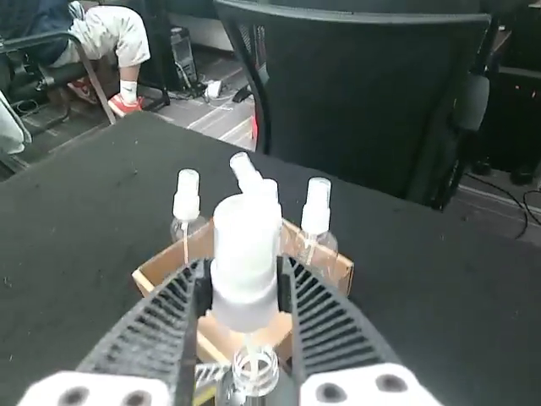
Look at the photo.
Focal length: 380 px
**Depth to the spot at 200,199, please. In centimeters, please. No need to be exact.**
It's 49 cm away.

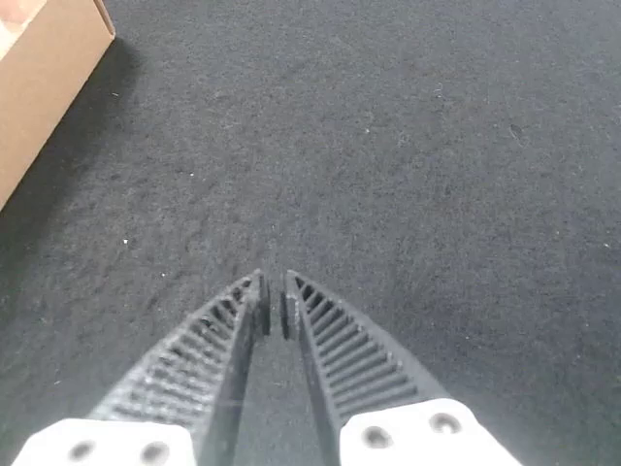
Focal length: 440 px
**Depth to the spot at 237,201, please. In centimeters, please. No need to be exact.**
It's 21 cm away.

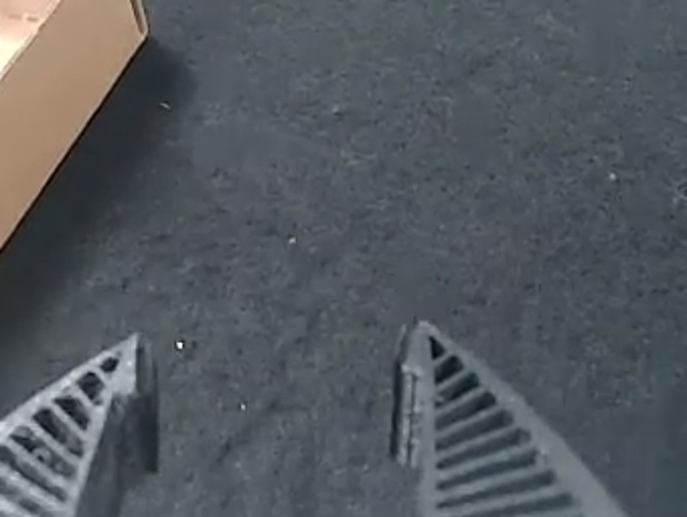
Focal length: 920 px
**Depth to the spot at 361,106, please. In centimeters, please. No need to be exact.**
It's 29 cm away.

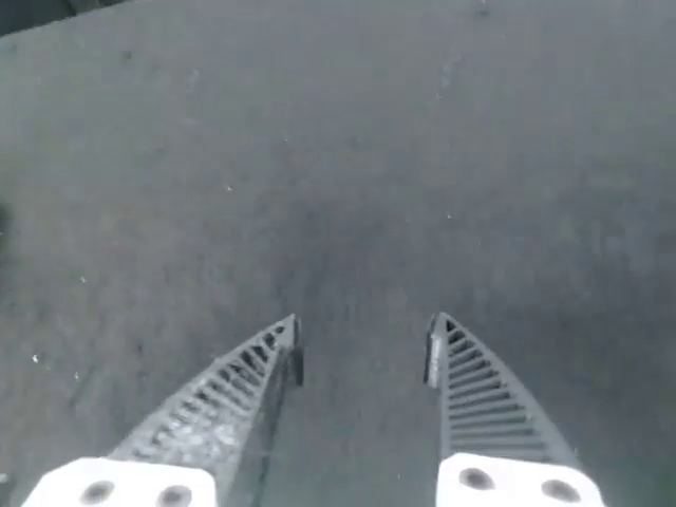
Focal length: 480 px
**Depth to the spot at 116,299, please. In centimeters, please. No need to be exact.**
It's 24 cm away.

